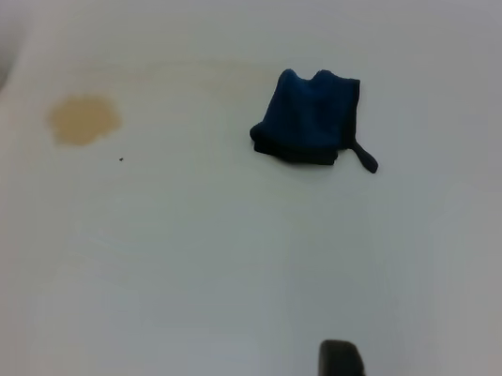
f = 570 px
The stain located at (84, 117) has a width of 7 centimeters.
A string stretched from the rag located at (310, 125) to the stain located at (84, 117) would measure 25 centimeters.
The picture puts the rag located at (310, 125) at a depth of 60 centimeters.
